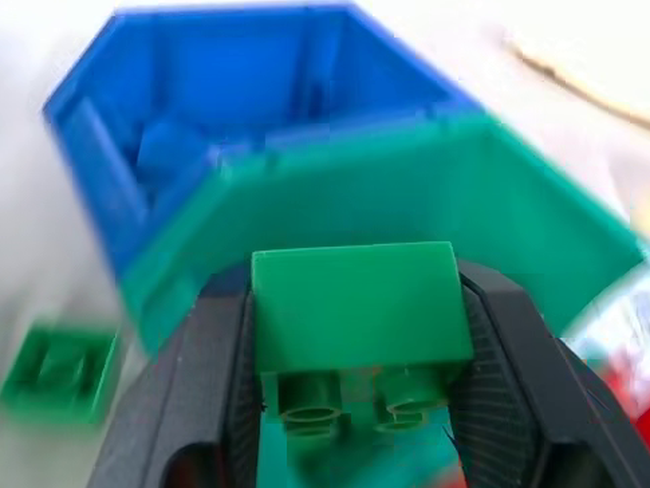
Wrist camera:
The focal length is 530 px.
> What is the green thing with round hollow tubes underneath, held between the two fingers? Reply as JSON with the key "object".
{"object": "toy building brick"}
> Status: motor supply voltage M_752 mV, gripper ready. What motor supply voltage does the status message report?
The motor supply voltage is reported as M_752 mV.
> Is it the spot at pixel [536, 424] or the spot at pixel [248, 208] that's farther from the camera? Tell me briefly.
The spot at pixel [248, 208] is the farther one.
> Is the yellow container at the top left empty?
That container is blue, not yellow.
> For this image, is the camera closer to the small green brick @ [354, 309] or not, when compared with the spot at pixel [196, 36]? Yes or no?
Yes
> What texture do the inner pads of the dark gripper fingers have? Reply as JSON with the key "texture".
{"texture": "ridged"}
